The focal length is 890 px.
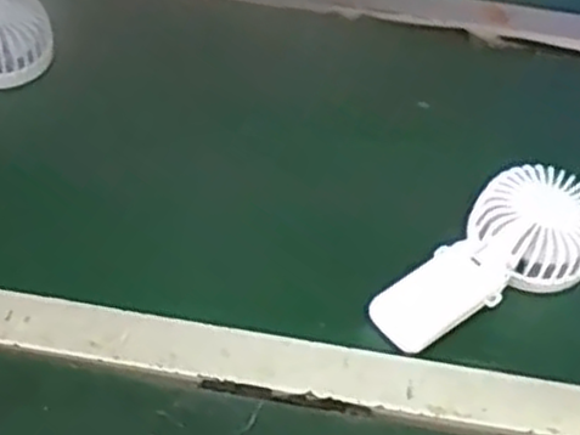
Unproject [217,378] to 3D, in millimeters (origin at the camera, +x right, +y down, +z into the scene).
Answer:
(-45, 100, 540)

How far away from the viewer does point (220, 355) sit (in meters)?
0.54

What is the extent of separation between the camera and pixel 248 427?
0.53m

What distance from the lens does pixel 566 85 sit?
0.82 meters

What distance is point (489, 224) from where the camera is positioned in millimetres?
627

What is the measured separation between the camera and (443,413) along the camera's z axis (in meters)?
0.54

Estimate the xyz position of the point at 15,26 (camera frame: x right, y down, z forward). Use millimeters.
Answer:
(-210, -146, 681)

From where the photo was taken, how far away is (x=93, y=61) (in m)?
0.70

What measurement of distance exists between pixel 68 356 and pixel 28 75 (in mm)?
270

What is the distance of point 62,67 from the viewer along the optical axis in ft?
2.32

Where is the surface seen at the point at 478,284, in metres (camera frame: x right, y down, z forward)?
(0.123, 0.045, 0.595)

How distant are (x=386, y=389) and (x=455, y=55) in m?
0.35

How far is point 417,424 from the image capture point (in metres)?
0.54

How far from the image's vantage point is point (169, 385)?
0.53 meters

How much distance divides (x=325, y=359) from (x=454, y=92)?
33.2cm

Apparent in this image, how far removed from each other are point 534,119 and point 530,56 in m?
0.05

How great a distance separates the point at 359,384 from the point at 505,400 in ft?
0.30

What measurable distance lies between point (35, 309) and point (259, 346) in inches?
5.68
